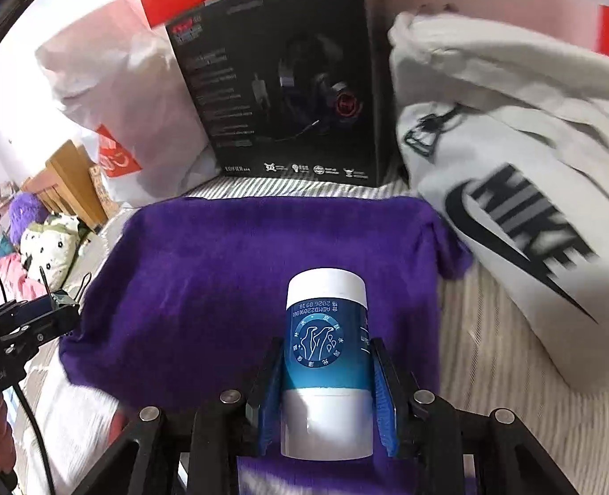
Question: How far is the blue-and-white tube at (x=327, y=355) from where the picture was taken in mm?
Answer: 85

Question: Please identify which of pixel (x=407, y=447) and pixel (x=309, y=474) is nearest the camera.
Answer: pixel (x=407, y=447)

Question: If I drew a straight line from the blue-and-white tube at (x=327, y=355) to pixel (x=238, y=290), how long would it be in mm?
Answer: 156

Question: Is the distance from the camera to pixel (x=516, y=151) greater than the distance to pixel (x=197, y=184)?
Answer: No.

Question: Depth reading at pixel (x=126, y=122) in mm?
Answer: 233

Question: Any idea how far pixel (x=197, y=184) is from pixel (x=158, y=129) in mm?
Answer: 106

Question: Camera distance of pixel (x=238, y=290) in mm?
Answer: 227

